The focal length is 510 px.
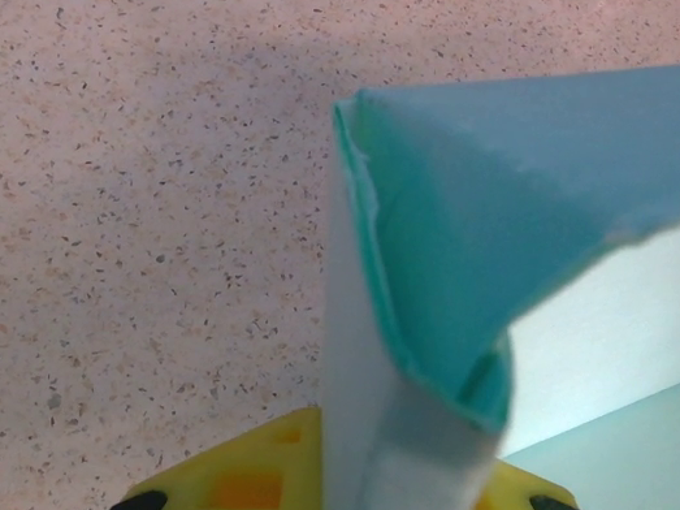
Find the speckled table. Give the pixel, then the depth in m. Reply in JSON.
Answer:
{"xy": [120, 176], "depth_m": 0.209}

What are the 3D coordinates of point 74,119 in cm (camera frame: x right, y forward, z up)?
(-11.2, 21.2, 5.7)

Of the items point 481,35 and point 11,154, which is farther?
point 481,35

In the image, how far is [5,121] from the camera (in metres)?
0.20

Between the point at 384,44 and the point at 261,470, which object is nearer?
the point at 261,470

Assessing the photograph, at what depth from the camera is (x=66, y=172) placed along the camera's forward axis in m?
0.20

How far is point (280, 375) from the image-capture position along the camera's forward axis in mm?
200

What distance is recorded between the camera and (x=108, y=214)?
0.666ft

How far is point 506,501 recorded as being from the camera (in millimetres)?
61

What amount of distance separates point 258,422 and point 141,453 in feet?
0.14

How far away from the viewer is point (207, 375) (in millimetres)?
192

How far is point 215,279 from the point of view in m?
0.21

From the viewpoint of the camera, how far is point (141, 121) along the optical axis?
22.0 cm

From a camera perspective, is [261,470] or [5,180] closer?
[261,470]

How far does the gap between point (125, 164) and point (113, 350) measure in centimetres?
7.8

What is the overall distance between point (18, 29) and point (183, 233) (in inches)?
4.68

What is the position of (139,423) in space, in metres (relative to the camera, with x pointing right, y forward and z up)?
(-0.072, 0.181, -0.060)

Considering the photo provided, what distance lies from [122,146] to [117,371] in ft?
0.31
